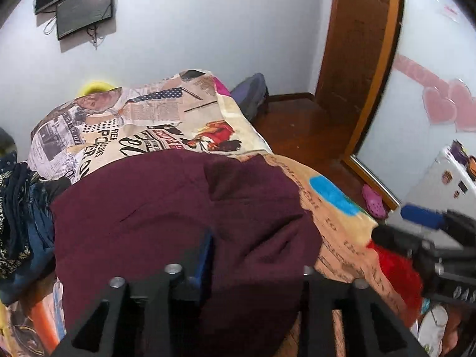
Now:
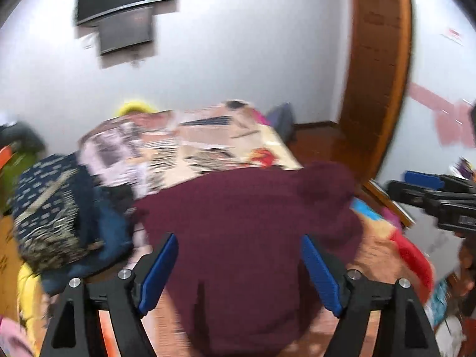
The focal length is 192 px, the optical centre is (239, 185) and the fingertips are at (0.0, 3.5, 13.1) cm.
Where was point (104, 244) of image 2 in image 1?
[30, 252]
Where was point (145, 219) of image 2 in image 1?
[55, 224]
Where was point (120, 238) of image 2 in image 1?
[44, 244]
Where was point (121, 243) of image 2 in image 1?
[45, 251]
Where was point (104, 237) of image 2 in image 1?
[30, 245]
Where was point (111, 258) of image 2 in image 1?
[41, 267]
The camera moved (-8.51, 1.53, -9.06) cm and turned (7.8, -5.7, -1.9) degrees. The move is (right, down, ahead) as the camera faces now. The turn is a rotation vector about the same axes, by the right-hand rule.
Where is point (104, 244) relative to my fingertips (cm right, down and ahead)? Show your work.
Match in image 1: (30, 252)
Lens distortion: too large to triangulate
Depth: about 24.9 cm
Right of the camera: about -22.5 cm
Down from the camera: about 9.7 cm
Offset = (right, down, depth) - fingertips = (-22.5, 9.7, 24.9) - (0.0, 3.5, 13.1) = (-22.5, 6.2, 11.8) cm
Would closing now pinch that exact spot? no
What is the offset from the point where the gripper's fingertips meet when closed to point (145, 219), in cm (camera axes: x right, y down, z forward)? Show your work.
Match in image 1: (55, 224)
Lens distortion: too large to triangulate
Depth: about 26.4 cm
Right of the camera: about -14.3 cm
Down from the camera: about 5.2 cm
Offset = (right, down, depth) - fingertips = (-14.3, 5.2, 26.4) - (0.0, 3.5, 13.1) = (-14.3, 1.7, 13.3) cm
Would closing now pinch that exact spot? no
